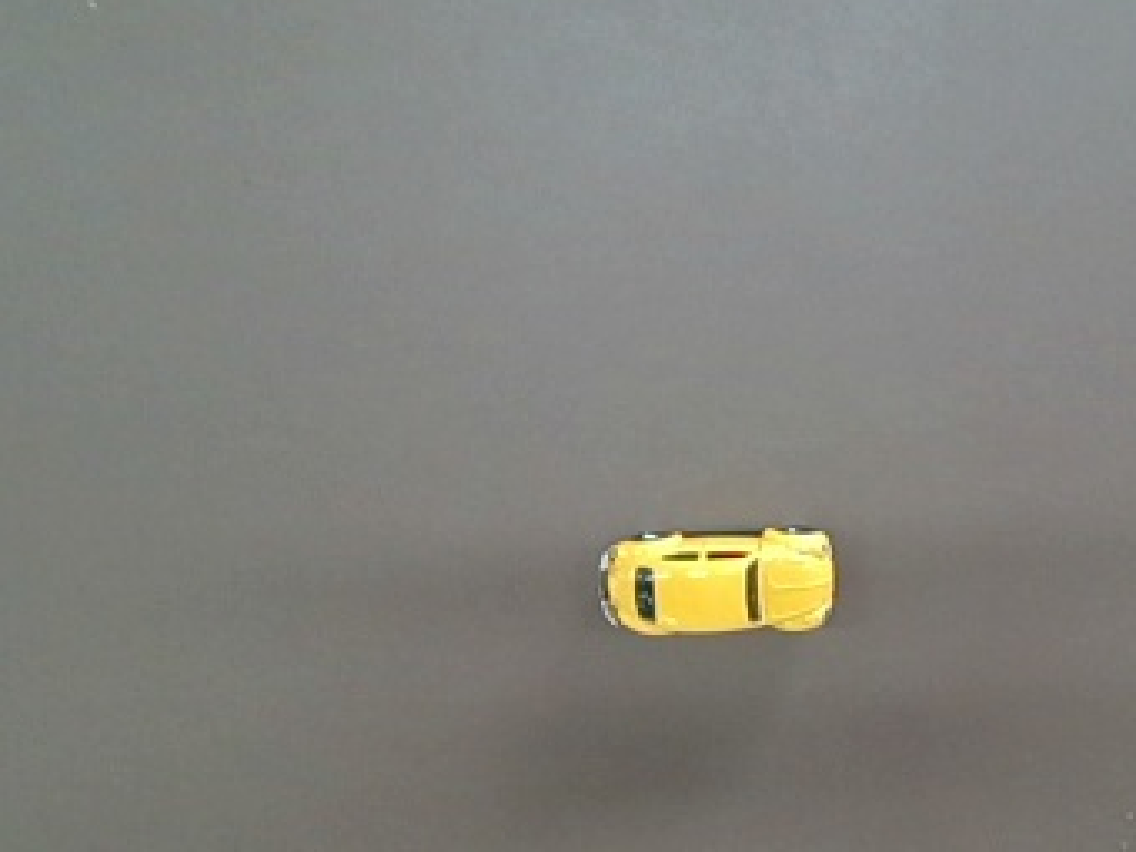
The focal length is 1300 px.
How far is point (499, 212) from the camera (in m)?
0.590
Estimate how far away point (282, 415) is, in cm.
61.1
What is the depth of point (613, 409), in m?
0.610
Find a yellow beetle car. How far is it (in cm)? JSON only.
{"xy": [746, 579], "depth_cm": 59.1}
